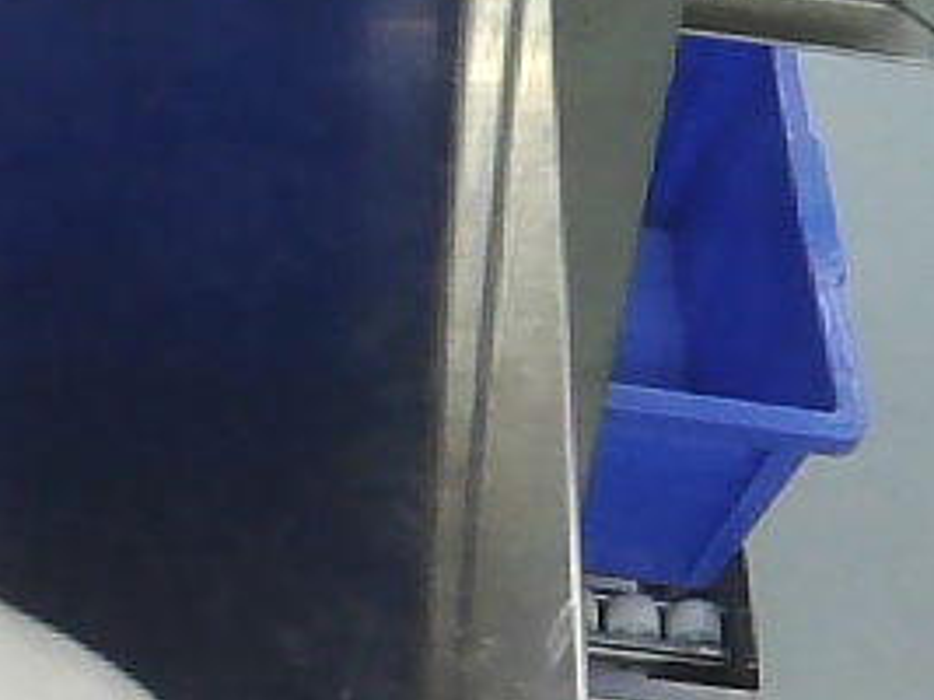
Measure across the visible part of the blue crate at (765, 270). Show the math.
Physical size ≈ 27.5 cm
Endpoints: (703, 585), (801, 94)
Size in the image = √((801 - 703)² + (585 - 94)²) = 501 px
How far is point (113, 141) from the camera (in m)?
0.418
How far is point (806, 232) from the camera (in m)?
0.897
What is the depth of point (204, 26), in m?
0.438
